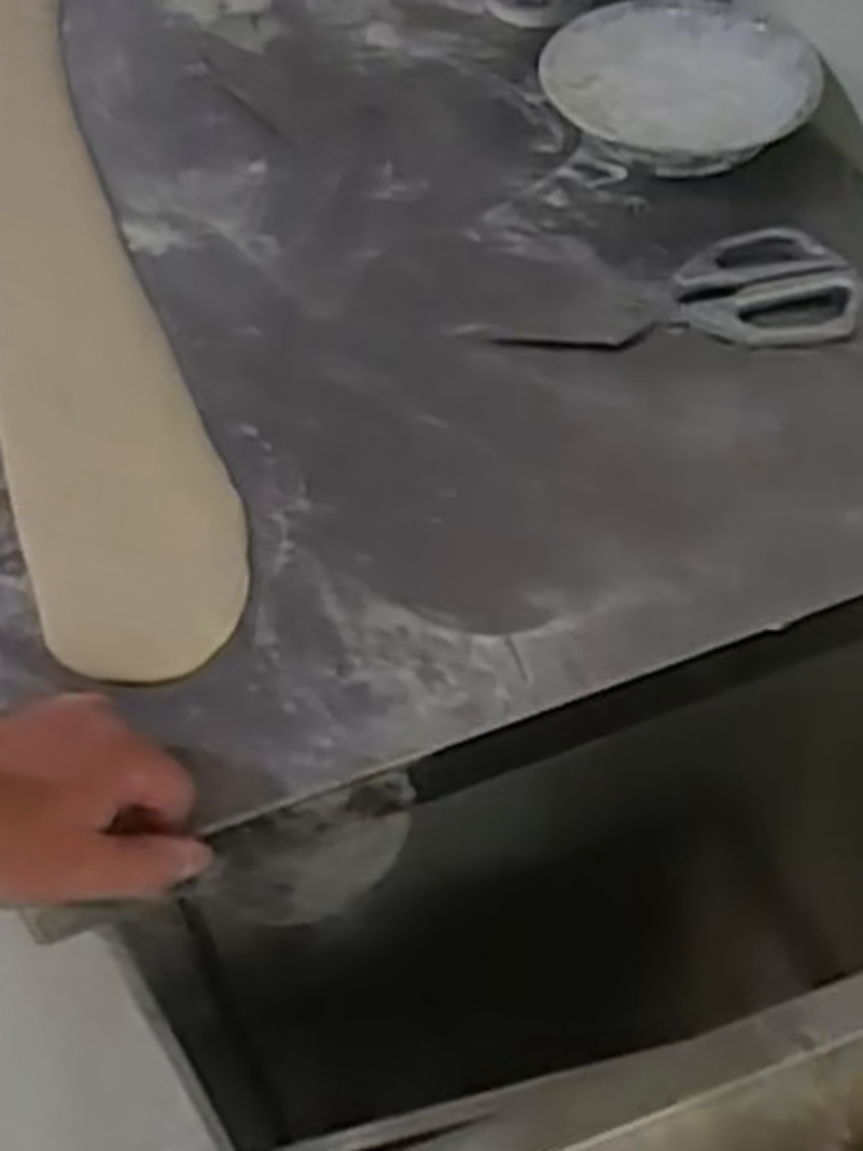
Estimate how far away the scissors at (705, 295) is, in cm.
84.3
